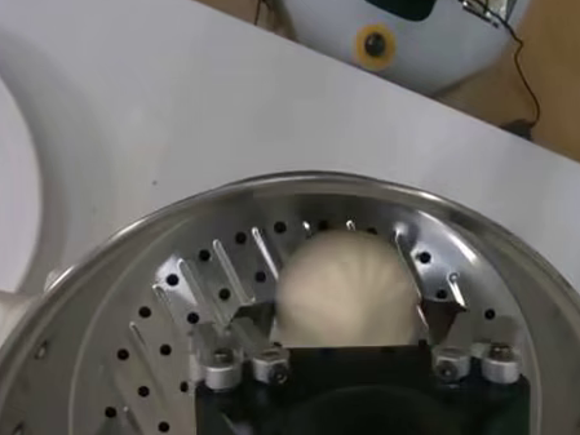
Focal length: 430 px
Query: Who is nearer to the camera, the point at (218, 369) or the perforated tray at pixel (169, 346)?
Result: The point at (218, 369)
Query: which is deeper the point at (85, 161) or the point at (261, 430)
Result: The point at (85, 161)
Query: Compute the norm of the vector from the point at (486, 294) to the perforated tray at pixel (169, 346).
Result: ~190 mm
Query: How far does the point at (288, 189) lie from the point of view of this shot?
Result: ~194 mm
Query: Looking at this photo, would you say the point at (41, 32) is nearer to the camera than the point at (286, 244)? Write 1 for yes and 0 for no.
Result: 0
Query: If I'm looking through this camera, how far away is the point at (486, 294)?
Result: ~245 mm
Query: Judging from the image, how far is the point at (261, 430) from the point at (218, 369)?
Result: ~28 mm
